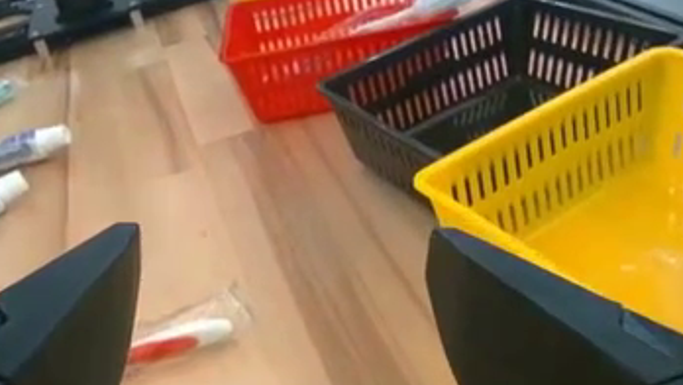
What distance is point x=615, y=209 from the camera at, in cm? 31.9 cm
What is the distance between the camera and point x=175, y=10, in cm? 66.7 cm
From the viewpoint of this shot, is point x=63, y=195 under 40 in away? Yep
